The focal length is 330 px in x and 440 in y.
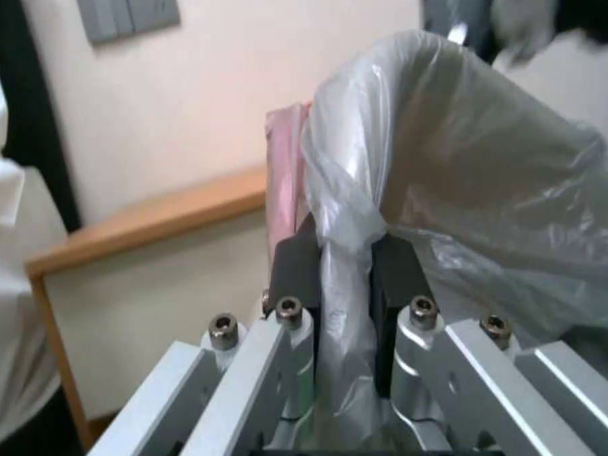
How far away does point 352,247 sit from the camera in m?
0.11

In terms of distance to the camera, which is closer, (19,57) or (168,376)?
(168,376)

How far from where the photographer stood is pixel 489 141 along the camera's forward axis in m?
0.14

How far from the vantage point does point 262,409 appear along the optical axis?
0.241ft

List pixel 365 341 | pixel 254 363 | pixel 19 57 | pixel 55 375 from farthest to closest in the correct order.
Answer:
pixel 19 57 > pixel 55 375 > pixel 365 341 > pixel 254 363

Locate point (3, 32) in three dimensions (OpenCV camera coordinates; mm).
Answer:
(-516, -252, 568)

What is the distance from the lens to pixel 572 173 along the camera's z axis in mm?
143

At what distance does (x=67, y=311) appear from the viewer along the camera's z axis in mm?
378

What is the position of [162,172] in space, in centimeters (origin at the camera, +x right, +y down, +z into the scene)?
(-29.7, -8.8, 69.5)

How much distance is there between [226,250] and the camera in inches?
15.29

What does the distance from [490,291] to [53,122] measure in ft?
2.51

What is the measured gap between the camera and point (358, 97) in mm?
121

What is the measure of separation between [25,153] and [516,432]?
0.76 meters

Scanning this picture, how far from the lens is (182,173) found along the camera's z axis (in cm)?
70.1

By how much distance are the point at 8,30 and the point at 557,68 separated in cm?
114.5

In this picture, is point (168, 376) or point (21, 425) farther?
point (21, 425)

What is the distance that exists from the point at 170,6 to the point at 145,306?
478 mm
